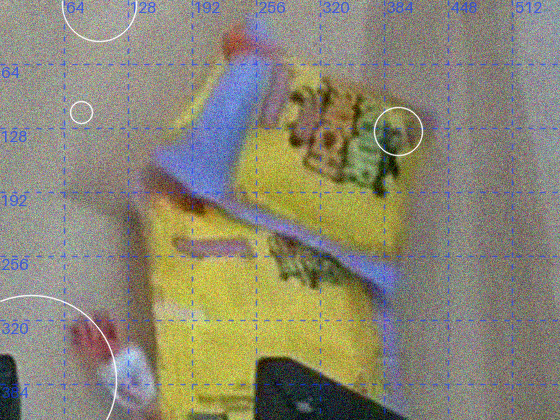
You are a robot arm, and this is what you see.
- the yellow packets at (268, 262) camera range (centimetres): 23.9
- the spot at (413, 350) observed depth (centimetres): 26.1
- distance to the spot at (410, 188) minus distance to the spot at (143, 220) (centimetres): 6.7
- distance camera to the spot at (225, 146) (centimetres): 25.5
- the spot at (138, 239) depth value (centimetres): 23.7
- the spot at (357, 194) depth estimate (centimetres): 26.1
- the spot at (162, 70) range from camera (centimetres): 28.1
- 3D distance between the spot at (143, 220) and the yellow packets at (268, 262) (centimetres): 3.6
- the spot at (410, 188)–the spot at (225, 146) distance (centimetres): 7.5
